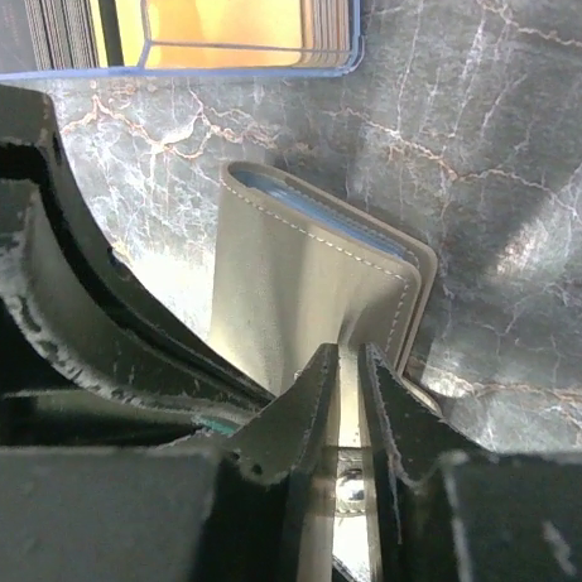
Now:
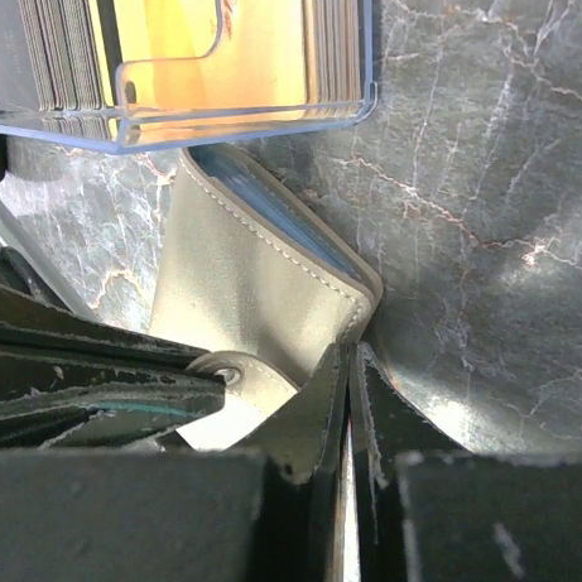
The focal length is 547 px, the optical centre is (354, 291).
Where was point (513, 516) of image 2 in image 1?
on the gripper
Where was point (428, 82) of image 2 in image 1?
[410, 32]
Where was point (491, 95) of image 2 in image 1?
[466, 40]
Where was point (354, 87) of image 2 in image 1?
[343, 40]
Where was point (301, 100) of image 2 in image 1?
[297, 45]
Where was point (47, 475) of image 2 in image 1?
on the gripper
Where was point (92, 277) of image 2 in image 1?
hidden
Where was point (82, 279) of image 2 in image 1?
hidden
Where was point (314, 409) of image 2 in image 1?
on the gripper
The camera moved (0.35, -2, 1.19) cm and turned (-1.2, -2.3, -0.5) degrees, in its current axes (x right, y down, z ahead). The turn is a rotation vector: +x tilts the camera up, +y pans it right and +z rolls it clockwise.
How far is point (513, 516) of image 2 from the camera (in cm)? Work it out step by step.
Match in image 1: it moves with the camera, so can't triangulate
Depth ≈ 3.1 cm
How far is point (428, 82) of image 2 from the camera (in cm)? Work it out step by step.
Match in image 1: (410, 32)
Lens distortion: small
With the camera's turn undone = (410, 32) rotated by (1.2, 2.3, 0.5) degrees = (435, 17)
Shift in y = 17 - 82 = -65 px
Pixels from centre = 17 - 291 = -274 px
Depth = (focal length × move down - pixels from centre × move ahead) / shift = (547 × (-2) - (-274) × 1.19) / (-65) = (-1094 - (-326.06)) / (-65) = -767.94 / (-65) = 11.8 cm
